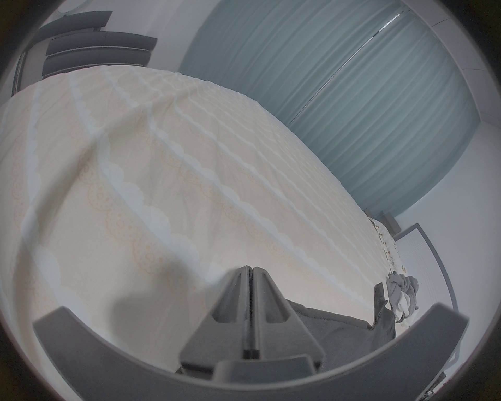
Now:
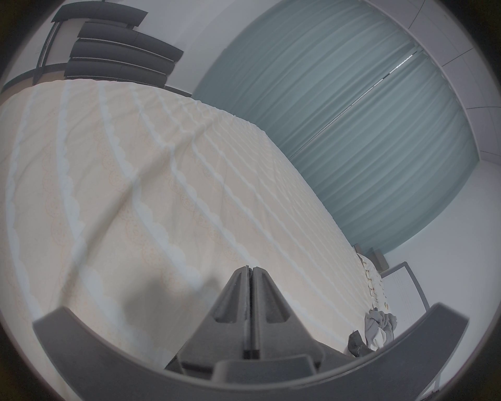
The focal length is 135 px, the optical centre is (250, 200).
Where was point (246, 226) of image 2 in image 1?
[251, 183]
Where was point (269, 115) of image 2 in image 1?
[259, 85]
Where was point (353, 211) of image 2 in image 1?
[360, 174]
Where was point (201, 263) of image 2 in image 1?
[194, 229]
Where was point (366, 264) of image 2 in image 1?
[379, 228]
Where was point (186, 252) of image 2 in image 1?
[171, 215]
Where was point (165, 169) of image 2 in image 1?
[142, 128]
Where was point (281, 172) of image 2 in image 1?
[281, 136]
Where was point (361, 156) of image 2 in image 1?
[362, 116]
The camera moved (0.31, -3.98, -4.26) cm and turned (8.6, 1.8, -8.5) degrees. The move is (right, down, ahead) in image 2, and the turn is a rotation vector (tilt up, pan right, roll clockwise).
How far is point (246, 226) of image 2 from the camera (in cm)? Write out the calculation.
In image 1: (251, 183)
Lens distortion: small
With the camera's turn undone = (251, 183) rotated by (-8.6, -1.8, 8.5) degrees = (248, 203)
Parallax in y = 203 - 226 = -23 px
Pixels from centre = 203 - 200 = 3 px
Depth = (focal length * move down - pixels from centre * move ahead) / parallax = (135 * (-3.98) - 3 * (-4.26)) / (-23) = (-537.3 - (-12.78)) / (-23) = -524.52 / (-23) = 22.8 cm
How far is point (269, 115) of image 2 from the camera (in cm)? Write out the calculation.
In image 1: (259, 85)
Lens distortion: too large to triangulate
Estimated depth ~ 129.1 cm
